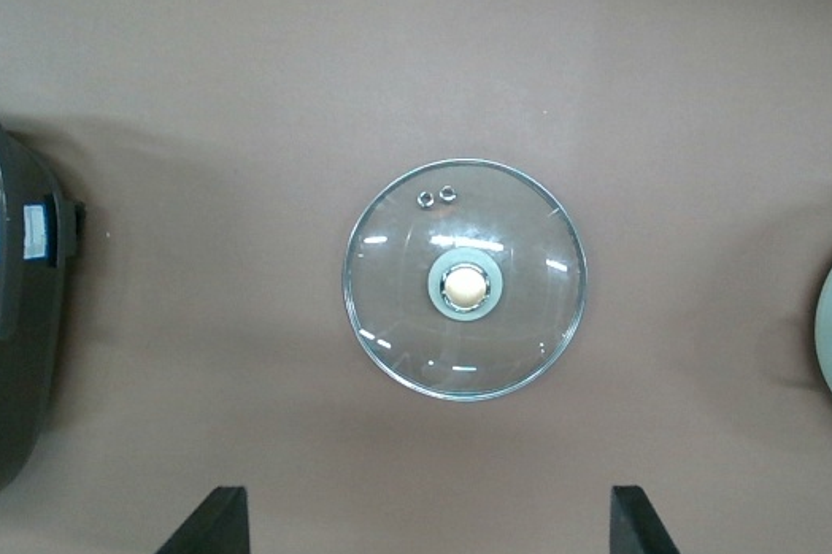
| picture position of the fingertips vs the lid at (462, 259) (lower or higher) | Lower. |
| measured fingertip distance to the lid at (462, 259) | 441 millimetres. |
